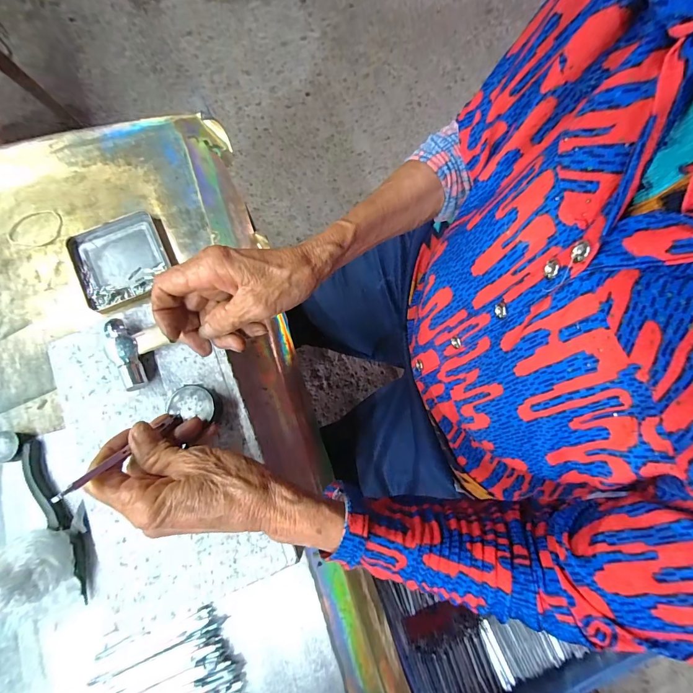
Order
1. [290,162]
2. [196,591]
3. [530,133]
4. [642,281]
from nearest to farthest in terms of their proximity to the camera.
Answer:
[642,281]
[530,133]
[196,591]
[290,162]

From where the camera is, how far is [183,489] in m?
0.204

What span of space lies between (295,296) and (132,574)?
0.805ft

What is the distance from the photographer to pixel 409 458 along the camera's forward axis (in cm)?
41.0

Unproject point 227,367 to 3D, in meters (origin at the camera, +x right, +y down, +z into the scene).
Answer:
(-0.103, 0.018, 0.305)

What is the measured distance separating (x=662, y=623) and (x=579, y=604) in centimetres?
3.9

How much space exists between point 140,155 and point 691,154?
52.1 cm

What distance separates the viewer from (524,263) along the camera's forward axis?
8.90 inches

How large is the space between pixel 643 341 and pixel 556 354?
0.160 feet

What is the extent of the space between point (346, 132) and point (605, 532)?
117.8 centimetres

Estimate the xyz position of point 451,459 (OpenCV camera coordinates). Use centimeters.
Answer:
(11.6, 12.5, 39.0)

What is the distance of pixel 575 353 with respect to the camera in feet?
0.646

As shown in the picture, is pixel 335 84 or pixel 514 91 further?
pixel 335 84

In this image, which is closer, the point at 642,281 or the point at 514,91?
the point at 642,281

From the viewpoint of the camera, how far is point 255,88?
1.151 m

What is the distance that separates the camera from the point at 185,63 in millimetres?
1209

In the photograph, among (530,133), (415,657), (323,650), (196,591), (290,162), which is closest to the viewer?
(530,133)

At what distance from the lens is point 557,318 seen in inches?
7.89

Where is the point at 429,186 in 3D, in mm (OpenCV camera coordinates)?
(73, -140, 309)

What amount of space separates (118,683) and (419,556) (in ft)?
0.998

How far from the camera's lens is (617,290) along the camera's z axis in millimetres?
164

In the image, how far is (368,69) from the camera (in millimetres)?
1147
